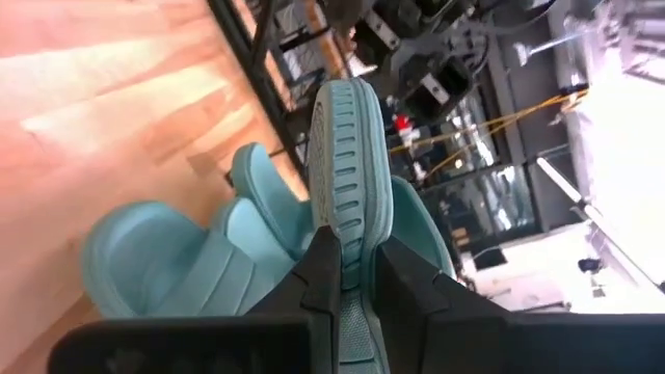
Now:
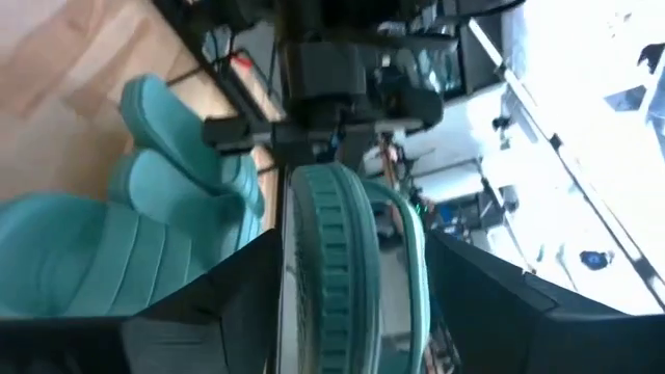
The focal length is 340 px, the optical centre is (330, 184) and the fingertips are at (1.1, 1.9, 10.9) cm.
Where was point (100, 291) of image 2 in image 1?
[189, 299]
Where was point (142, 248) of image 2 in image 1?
[232, 272]
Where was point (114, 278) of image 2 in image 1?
[205, 290]
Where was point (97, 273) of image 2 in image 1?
[191, 281]
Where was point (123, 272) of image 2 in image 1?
[212, 288]
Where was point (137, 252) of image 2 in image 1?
[228, 274]
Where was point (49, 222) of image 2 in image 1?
[161, 232]
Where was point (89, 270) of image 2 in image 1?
[183, 280]
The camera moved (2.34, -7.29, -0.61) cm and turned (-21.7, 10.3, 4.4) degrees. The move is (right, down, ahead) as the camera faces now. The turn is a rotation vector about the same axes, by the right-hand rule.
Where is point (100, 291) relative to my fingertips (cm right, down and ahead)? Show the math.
In image 1: (189, 299)
Lens distortion: small
Corrected for the turn = (189, 299) rotated by (21.7, -10.3, -4.4) degrees = (127, 183)
Shift in y = 183 − 291 = -108 px
Pixels from centre = 183 − 184 = -1 px
Depth = (focal length × move down − pixels from centre × move ahead) ÷ shift = (340 × (-7.29) − (-1) × (-0.61)) ÷ (-108) = (-2478.6 − 0.61) ÷ (-108) = -2479.21 ÷ (-108) = 23.0 cm
Right of the camera ≈ -15.8 cm
Down from the camera ≈ 7.3 cm
From the fingertips = (right, down, depth) − fingertips = (-15.8, 7.3, 23.0) − (1.1, 1.9, 10.9) = (-16.9, 5.4, 12.1) cm
Between the fingers? no
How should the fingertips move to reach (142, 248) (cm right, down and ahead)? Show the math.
In image 1: (232, 272)
Lens distortion: small
Corrected for the turn = (232, 272) rotated by (21.7, -10.3, -4.4) degrees = (167, 152)
Shift in y = 152 − 248 = -96 px
Pixels from centre = 152 − 184 = -32 px
Depth = (focal length × move down − pixels from centre × move ahead) ÷ shift = (340 × (-7.29) − (-32) × (-0.61)) ÷ (-96) = (-2478.6 − 19.52) ÷ (-96) = -2498.12 ÷ (-96) = 26.0 cm
Right of the camera ≈ -14.5 cm
Down from the camera ≈ 5.0 cm
From the fingertips = (right, down, depth) − fingertips = (-14.5, 5.0, 26.0) − (1.1, 1.9, 10.9) = (-15.6, 3.1, 15.1) cm
Between the fingers? no
